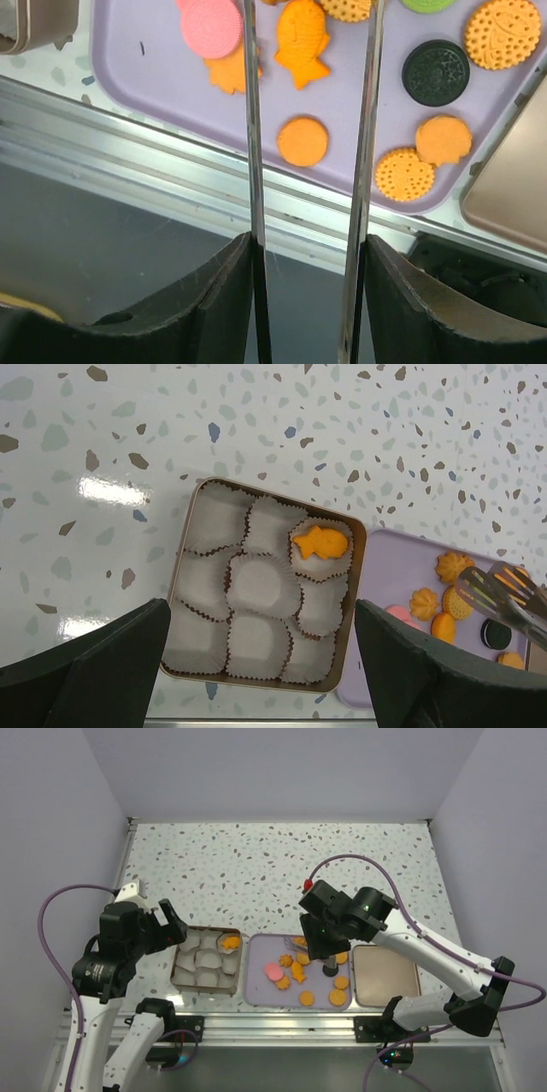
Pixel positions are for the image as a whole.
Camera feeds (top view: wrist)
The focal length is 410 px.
Distance from the end of the fingers to the loose cookies at [303, 41], please. (in cm)
18.0

